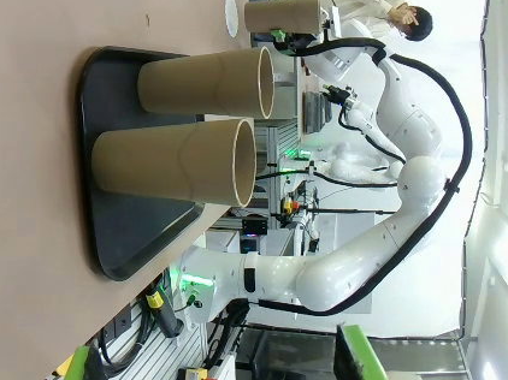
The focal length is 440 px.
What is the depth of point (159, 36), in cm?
60.9
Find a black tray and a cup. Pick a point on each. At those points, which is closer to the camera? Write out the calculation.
Black tray: at (130, 227), depth ≈ 54.4 cm
Cup: at (232, 82), depth ≈ 47.3 cm
Compare the depths: 47.3 < 54.4
Closer: cup
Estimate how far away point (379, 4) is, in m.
2.133
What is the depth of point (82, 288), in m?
0.441
